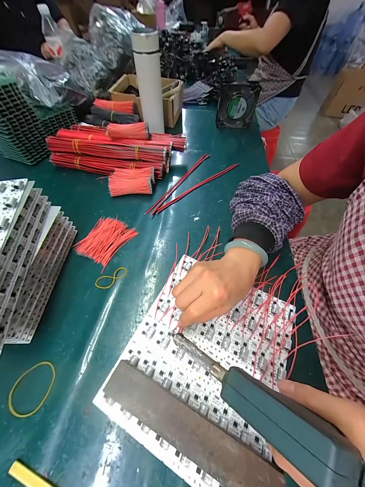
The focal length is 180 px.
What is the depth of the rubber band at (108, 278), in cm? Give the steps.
Opposite edges: (95, 286), (127, 271)
Real size ≈ 6.2 cm
Size in the image = √((127 − 95)² + (286 − 271)²) = 35 px
Distance = focal length × real size ÷ size in the image = 180 × 6.2 ÷ 35 = 31.9 cm
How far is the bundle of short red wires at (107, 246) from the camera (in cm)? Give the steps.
Opposite edges: (122, 221), (88, 258)
Real size ≈ 9.9 cm
Size in the image = √((122 − 88)² + (258 − 221)²) = 50 px
Distance = focal length × real size ÷ size in the image = 180 × 9.9 ÷ 50 = 35.6 cm
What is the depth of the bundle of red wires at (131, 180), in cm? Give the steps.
Opposite edges: (108, 183), (154, 181)
Real size ≈ 11.1 cm
Size in the image = √((154 − 108)² + (183 − 181)²) = 46 px
Distance = focal length × real size ÷ size in the image = 180 × 11.1 ÷ 46 = 43.4 cm
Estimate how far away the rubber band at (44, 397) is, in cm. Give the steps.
Opposite edges: (48, 361), (14, 417)
Real size ≈ 8.3 cm
Size in the image = √((48 − 14)² + (417 − 361)²) = 66 px
Distance = focal length × real size ÷ size in the image = 180 × 8.3 ÷ 66 = 22.6 cm
